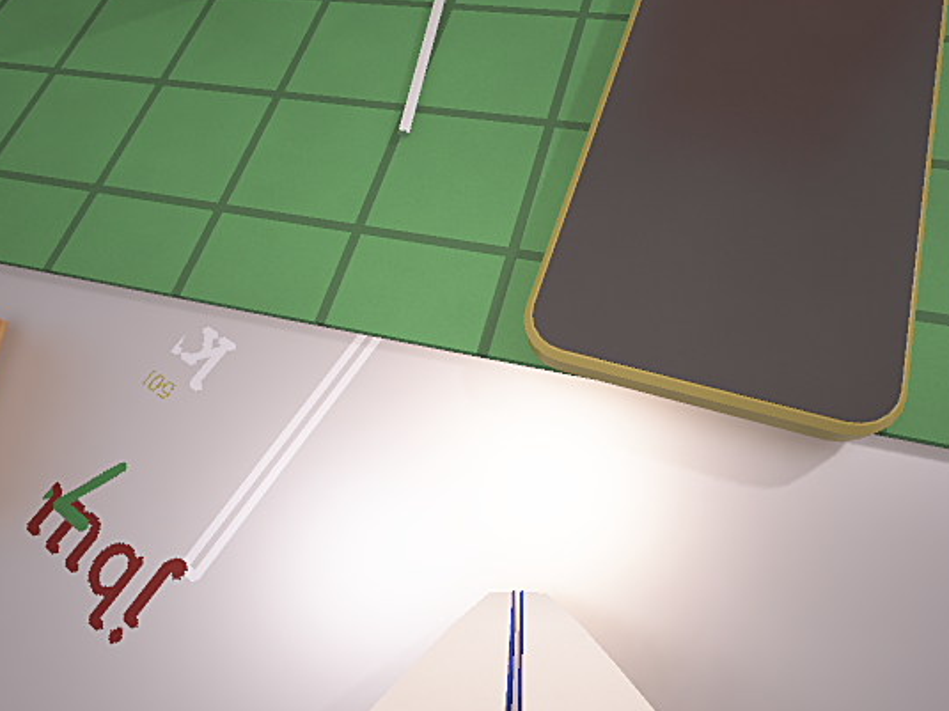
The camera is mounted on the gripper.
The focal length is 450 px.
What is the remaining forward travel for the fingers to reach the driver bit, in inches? It's 2.7in.
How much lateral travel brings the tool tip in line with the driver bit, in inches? From here, 1.1in left.
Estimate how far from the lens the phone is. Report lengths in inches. I'd say 3.9in.
